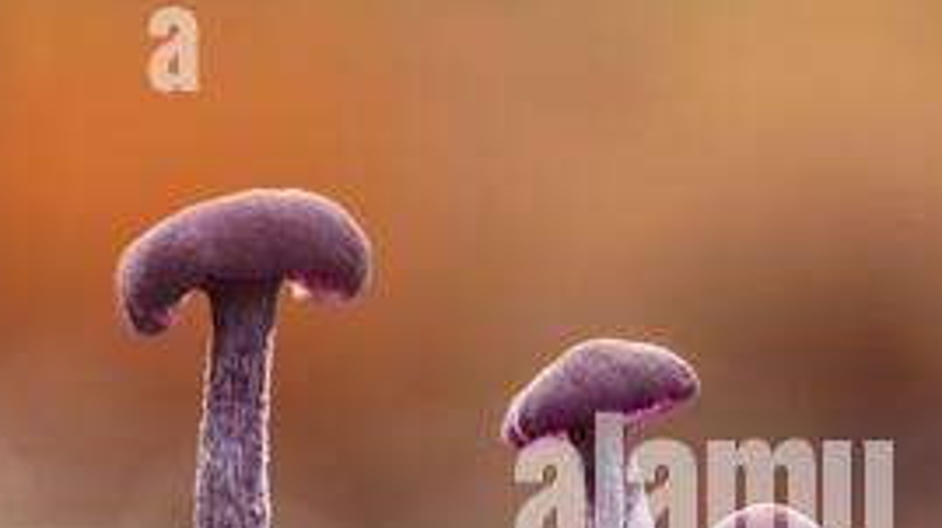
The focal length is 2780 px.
Pick the farther one: the tall purple mushroom at pixel column 239, row 508 or point column 733, row 26.
=> point column 733, row 26
Pick the farther one: the mushroom cap at pixel column 243, row 253 or point column 334, row 43.
=> point column 334, row 43
Give the depth of point column 691, row 110 relative to the camera. Report lengths in cm. Number only.
=> 34.2
Distance from camera to point column 166, row 354: does it exceed 20 cm?
=> Yes.
Quick check: how far is the tall purple mushroom at pixel column 239, row 508 from the mushroom cap at pixel column 243, row 253 in cm? Number only.
=> 2.9
What is the Euclidean distance between point column 334, row 43 and point column 733, row 26 in cm? Number only.
=> 4.8
Can you estimate how far point column 166, row 354 is from point column 691, row 110 in cm? Number only.
=> 7.1
